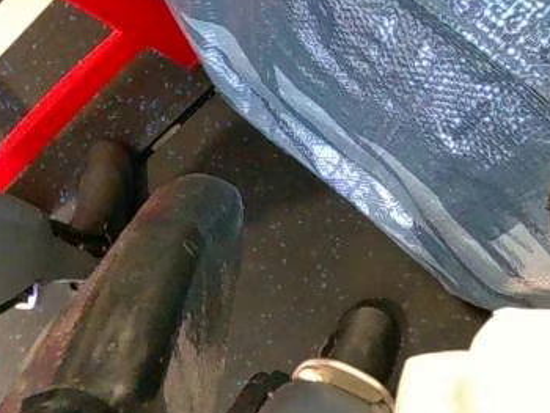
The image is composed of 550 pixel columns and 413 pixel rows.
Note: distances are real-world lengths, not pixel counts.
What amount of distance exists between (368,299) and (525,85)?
531 mm

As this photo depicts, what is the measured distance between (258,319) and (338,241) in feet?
0.420

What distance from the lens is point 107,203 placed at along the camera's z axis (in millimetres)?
708

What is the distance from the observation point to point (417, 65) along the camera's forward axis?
0.676 feet

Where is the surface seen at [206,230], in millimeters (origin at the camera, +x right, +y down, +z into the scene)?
(-8, 3, 77)

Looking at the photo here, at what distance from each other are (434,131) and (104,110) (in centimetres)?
60.1

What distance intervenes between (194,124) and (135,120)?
77 mm

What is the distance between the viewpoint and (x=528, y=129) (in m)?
0.187

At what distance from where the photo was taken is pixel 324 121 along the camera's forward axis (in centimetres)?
30.6

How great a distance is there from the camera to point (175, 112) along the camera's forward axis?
0.743 m

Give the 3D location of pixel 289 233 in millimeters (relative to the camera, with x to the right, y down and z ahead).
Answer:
(17, 29, 705)

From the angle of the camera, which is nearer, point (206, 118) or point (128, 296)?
point (128, 296)

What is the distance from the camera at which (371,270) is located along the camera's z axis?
681mm

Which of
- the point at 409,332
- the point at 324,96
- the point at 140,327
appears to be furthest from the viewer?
the point at 409,332

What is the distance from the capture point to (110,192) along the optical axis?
71.6 cm

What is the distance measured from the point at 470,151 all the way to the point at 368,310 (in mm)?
474

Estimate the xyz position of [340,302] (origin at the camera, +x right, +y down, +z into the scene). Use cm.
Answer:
(7.1, 10.4, 69.2)

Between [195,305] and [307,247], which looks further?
[307,247]

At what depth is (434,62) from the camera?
7.83 inches

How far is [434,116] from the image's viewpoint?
0.221 meters

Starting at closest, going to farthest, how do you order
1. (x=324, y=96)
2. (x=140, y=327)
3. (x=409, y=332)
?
(x=140, y=327), (x=324, y=96), (x=409, y=332)

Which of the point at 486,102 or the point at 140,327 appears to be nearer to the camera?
the point at 140,327

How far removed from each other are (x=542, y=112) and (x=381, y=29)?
61mm
